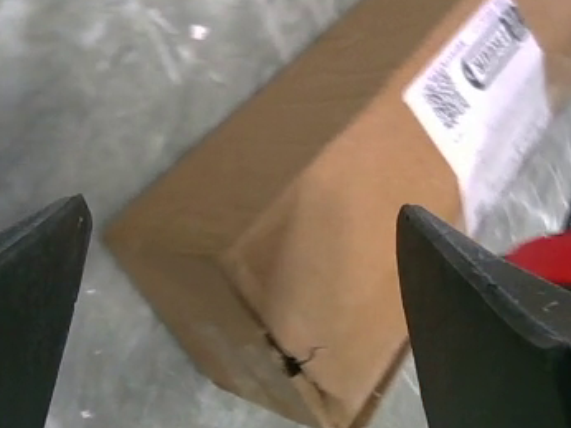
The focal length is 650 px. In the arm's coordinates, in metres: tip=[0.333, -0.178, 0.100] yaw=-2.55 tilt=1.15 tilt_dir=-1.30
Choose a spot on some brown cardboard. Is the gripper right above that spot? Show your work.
Brown cardboard: pixel (258, 248)
Where the gripper would land: (115, 226)
Error right in the image ~ 0.015 m
Error up in the image ~ -0.006 m
Image right, in the arm's axes = (cos(yaw), sin(yaw)) = (cos(-2.55), sin(-2.55)) = (-0.830, -0.558)
Image up, in the arm's axes = (-sin(yaw), cos(yaw)) = (0.558, -0.830)
Move = error right * image right + error up * image up = 0.015 * (-0.830, -0.558) + (-0.006) * (0.558, -0.830) = (-0.016, -0.003) m
New position = tip + move = (0.333, -0.178) + (-0.016, -0.003) = (0.317, -0.181) m
Distance to move = sqrt((-0.016)**2 + (-0.003)**2) = 0.016 m
Lined up (within 0.02 m)? 0.016 < 0.02, so yes
